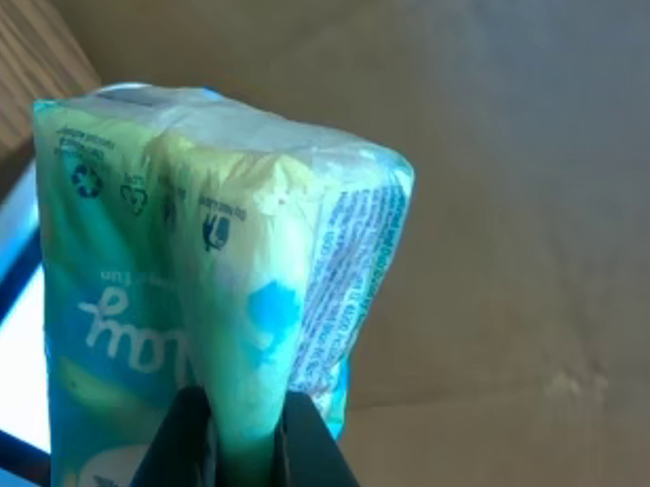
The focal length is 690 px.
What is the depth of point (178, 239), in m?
0.09
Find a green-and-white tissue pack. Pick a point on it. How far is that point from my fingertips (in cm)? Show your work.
Where the fingertips would meet: at (262, 426), depth: about 9.5 cm
Green-and-white tissue pack: at (224, 209), depth: about 7.9 cm
Forward = object depth - fingertip depth = 7.9 - 9.5 = -1.6 cm
Right of the fingertips: about -0.4 cm
Down from the fingertips: about -3.1 cm
Straight-line distance = sqrt(forward^2 + right^2 + down^2) = sqrt((-1.6)^2 + (-0.4)^2 + (-3.1)^2) = 3.5 cm
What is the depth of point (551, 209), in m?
0.21
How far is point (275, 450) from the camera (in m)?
0.08
